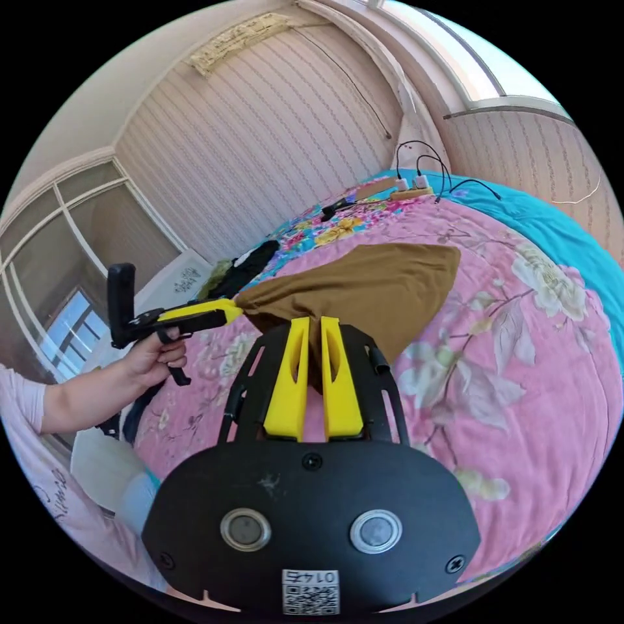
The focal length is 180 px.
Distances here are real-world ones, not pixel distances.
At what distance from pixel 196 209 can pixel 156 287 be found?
3.076 ft

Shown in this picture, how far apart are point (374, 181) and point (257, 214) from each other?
1144mm

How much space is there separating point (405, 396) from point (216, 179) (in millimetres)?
2153

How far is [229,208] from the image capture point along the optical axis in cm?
156.9

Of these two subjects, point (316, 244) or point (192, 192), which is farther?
point (192, 192)

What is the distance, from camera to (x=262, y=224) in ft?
5.525

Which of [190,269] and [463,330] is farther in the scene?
[190,269]

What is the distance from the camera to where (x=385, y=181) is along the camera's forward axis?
0.963m

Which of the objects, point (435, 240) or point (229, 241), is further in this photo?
point (229, 241)

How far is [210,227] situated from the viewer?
5.576 feet

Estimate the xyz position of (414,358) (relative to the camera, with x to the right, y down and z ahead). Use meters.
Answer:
(0.143, 0.056, 0.227)

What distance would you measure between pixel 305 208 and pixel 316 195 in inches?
6.46

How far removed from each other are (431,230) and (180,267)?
2.187 meters

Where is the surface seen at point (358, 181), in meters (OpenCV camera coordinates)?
(0.431, -1.258, 1.363)

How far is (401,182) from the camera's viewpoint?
616 mm

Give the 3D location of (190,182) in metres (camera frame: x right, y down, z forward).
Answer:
(-1.273, -1.416, 1.339)

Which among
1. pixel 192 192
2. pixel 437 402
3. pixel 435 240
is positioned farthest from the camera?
pixel 192 192

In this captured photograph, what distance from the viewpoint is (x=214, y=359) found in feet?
1.880

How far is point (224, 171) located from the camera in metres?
1.308

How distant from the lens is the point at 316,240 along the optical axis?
781 mm

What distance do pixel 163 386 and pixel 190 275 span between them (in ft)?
4.670

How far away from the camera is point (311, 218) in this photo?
114.6 cm

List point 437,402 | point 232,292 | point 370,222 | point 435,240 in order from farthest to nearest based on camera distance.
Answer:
point 232,292, point 370,222, point 435,240, point 437,402
